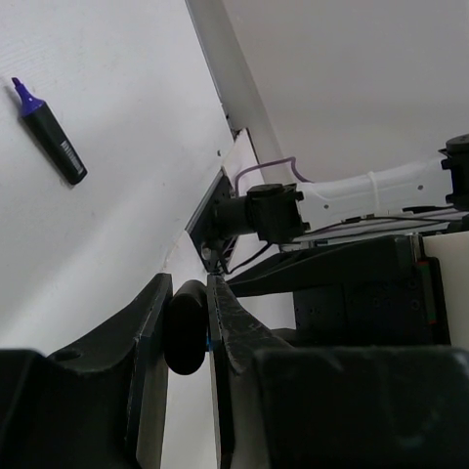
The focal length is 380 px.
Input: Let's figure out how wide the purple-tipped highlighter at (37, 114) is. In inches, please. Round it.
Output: It's about 1 inch across.
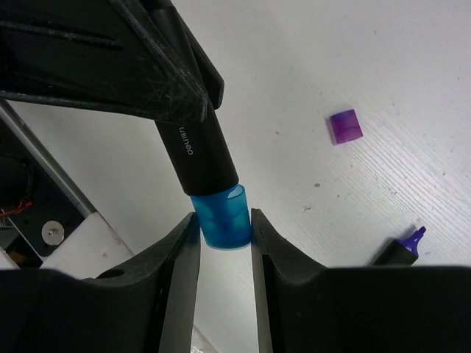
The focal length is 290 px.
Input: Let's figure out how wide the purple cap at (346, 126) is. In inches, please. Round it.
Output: It's about 1 inch across.
